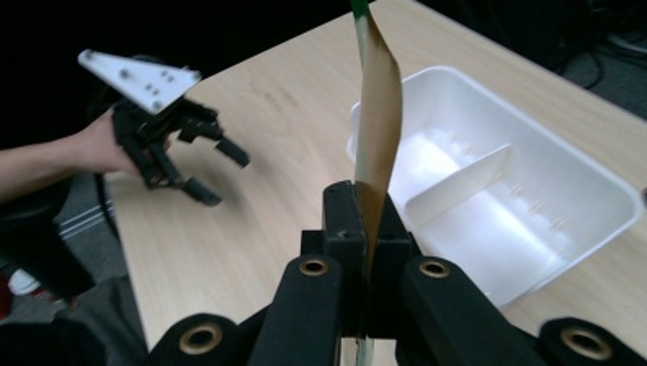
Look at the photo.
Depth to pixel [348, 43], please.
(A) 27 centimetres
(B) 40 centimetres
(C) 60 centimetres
C
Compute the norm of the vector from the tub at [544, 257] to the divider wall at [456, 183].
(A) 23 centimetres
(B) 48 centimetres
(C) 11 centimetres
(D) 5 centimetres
C
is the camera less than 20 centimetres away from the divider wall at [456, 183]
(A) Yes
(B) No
B
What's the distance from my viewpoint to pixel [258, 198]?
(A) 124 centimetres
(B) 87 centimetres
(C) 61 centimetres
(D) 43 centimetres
D
